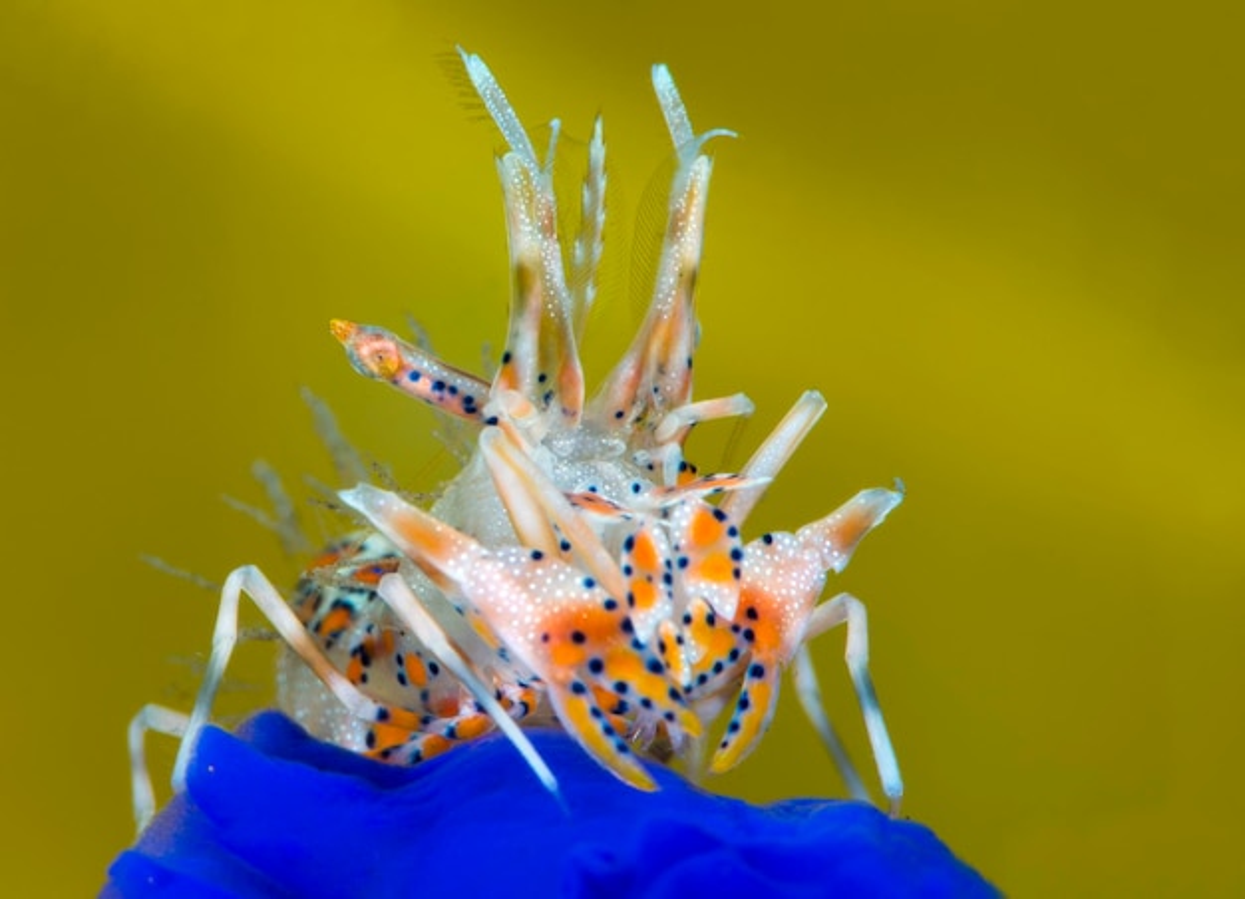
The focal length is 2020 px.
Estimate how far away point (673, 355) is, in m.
0.039
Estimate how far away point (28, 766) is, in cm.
4.8
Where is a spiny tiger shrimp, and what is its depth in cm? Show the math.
Location: (561, 536)
Endpoints: (144, 822), (722, 136)
Apparent size = √((722 - 144)² + (822 - 136)²) = 897 px
Actual size ≈ 1.6 cm
Depth = focal length × actual size / apparent size = 2020 × 1.6 / 897 = 3.6 cm
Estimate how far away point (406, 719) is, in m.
0.037
